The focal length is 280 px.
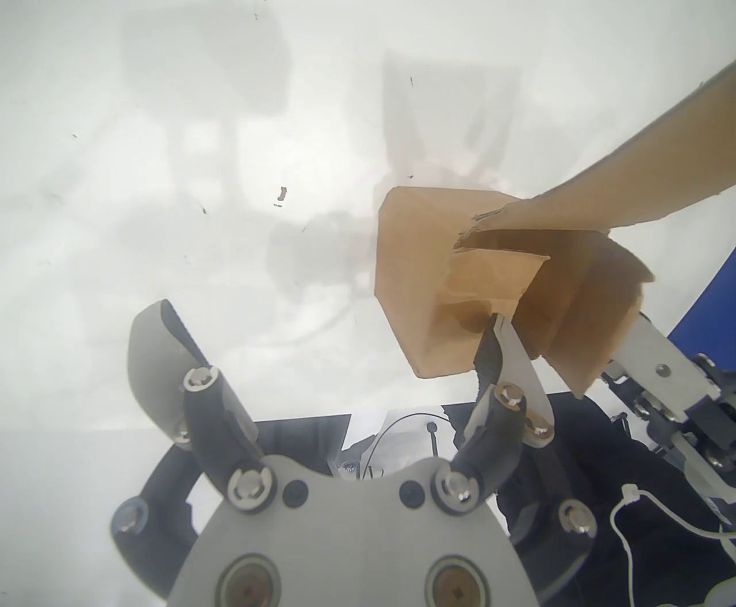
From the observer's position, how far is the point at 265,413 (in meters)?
0.26

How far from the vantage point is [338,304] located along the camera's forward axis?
0.681ft

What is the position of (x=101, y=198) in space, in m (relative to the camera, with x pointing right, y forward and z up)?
(-0.135, 0.137, 0.056)

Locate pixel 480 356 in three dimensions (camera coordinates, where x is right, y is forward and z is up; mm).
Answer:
(51, 113, -22)

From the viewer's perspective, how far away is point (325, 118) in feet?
0.47

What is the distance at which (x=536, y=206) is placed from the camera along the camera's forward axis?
0.07 m

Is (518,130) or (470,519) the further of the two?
(518,130)

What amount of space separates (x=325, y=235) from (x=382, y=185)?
1.85 inches

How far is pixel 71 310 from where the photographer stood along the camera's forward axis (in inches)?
6.49

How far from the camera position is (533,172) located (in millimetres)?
183

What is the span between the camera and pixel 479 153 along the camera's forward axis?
169 millimetres

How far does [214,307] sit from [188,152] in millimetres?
95

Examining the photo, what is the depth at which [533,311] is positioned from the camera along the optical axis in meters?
0.15

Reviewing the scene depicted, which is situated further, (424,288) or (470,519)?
(424,288)

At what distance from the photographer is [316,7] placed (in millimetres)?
117

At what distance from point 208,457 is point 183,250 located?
0.14 metres

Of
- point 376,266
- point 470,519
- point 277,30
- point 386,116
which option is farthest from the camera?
point 376,266

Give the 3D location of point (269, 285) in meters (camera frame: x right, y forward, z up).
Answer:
(-0.059, 0.187, 0.012)

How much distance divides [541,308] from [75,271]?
266 millimetres

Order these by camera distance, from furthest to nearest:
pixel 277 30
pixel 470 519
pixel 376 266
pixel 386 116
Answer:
1. pixel 376 266
2. pixel 386 116
3. pixel 277 30
4. pixel 470 519

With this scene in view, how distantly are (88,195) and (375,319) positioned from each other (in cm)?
19.2

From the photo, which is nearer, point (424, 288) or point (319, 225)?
point (424, 288)
